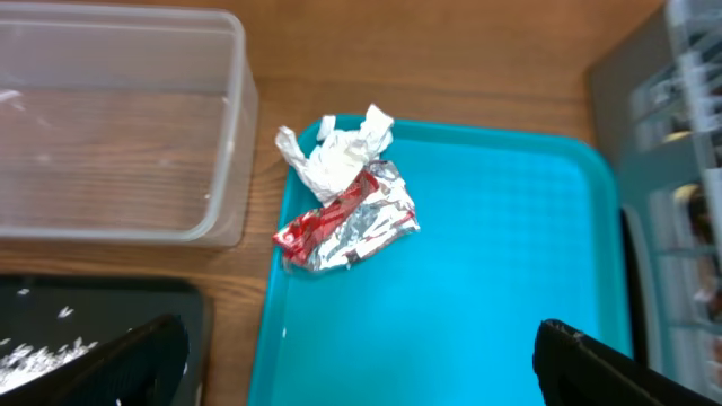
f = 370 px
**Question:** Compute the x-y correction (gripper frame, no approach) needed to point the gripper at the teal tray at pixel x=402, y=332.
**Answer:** Right 35 millimeters, down 165 millimeters.

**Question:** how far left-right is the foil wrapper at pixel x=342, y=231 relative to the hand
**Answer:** Left 15 millimeters.

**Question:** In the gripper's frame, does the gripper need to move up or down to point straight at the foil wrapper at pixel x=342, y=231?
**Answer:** Down.

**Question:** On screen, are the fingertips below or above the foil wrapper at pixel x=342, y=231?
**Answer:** Below.

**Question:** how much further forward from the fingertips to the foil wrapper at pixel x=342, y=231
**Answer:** 185 millimeters.

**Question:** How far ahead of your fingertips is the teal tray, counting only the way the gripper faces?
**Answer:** 163 millimeters.

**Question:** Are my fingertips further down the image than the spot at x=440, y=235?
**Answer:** Yes.

